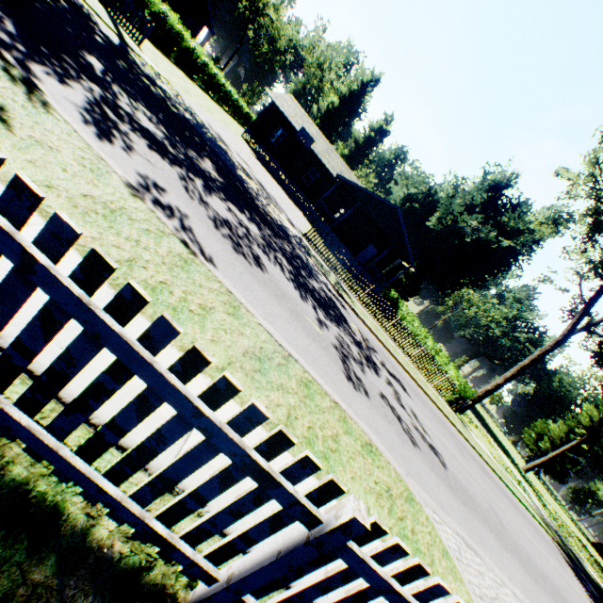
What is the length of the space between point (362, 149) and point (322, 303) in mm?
64595

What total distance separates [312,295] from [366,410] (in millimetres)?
4177

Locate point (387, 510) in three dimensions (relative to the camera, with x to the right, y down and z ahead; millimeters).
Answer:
(1236, 2993, 4324)

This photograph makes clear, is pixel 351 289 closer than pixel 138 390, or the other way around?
pixel 138 390

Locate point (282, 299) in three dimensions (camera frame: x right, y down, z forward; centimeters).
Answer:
(-46, -6, 712)

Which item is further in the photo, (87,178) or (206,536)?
(87,178)

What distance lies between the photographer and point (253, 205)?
460 inches

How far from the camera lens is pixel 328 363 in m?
6.77

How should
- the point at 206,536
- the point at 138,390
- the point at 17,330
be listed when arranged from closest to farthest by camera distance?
the point at 206,536, the point at 17,330, the point at 138,390

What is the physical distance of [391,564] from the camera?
11.7 feet

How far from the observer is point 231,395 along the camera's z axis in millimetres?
1440

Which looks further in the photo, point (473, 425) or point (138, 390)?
point (473, 425)

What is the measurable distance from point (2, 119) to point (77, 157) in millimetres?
752

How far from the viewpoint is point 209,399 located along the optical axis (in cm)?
146

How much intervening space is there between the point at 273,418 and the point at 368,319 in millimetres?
12789

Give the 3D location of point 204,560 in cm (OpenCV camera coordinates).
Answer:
(-58, 154, 180)

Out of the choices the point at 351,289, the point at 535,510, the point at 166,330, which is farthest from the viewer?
the point at 535,510

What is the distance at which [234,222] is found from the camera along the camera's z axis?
8.08 metres

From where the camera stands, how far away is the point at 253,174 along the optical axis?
720 inches

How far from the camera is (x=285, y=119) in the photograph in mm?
29531

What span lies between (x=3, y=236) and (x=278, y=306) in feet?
17.8

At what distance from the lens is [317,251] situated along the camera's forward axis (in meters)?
17.0

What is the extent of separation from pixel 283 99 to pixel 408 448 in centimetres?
3339
